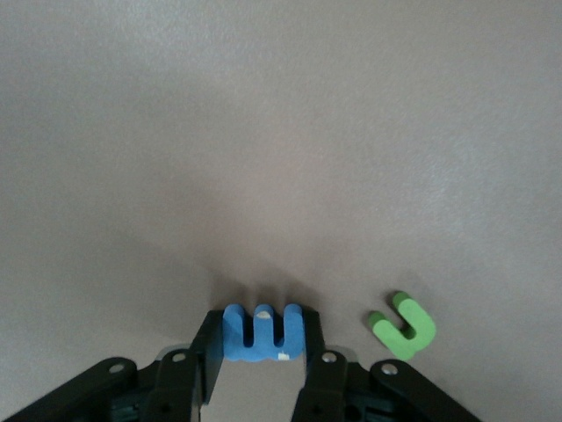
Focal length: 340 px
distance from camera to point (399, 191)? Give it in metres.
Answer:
~0.144 m
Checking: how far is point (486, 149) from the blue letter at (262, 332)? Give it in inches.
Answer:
~4.8 in
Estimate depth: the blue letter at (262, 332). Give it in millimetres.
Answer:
~142 mm
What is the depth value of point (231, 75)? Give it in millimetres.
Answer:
~136 mm
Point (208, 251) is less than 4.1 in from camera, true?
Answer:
No
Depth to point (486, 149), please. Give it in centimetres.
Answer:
~14.1 cm
